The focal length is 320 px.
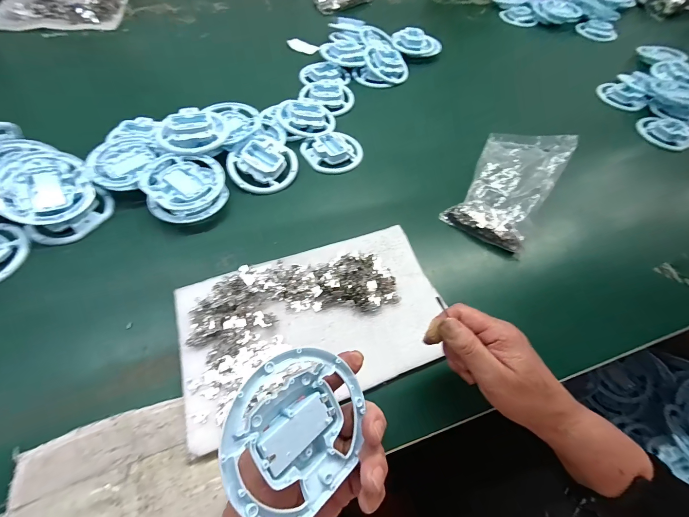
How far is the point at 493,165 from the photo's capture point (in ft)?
1.69

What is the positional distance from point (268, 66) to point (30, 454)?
89.0 cm

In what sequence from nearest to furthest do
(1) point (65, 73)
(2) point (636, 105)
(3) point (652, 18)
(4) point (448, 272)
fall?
(4) point (448, 272) → (2) point (636, 105) → (1) point (65, 73) → (3) point (652, 18)

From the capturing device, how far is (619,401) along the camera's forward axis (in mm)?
656

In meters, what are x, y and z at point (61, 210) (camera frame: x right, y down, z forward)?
(-0.371, -0.063, 0.422)

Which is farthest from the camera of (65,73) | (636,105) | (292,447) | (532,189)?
(65,73)

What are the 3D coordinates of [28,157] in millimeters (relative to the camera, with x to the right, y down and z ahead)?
(-431, -138, 441)

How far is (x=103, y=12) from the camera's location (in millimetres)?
789

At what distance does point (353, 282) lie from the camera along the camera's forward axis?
401 millimetres

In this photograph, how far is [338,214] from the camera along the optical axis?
20.99 inches

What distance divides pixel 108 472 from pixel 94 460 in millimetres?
18

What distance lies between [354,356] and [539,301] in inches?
25.48

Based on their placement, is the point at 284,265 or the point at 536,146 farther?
the point at 536,146

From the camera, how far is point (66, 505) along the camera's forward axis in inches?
10.79

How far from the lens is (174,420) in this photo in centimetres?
31.5

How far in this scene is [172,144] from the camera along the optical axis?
1.623 ft

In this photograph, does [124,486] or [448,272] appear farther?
[448,272]

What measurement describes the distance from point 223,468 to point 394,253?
1.061 ft

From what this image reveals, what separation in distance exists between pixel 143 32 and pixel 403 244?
2.795 feet

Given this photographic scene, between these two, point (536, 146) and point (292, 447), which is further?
point (536, 146)

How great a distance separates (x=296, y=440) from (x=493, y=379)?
0.553ft

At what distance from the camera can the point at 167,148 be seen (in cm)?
48.3

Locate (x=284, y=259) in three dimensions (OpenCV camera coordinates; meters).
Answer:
(-0.078, 0.002, 0.419)
